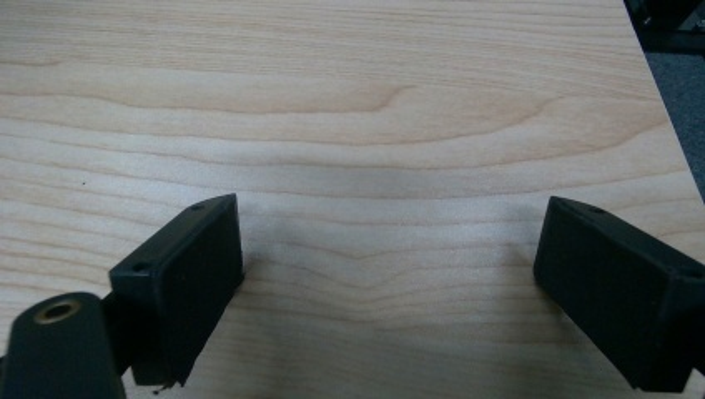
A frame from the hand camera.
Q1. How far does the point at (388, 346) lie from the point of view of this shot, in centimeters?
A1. 9

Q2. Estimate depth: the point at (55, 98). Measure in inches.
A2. 5

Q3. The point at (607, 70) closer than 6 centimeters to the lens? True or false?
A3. False.

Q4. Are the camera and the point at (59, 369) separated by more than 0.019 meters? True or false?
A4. True.

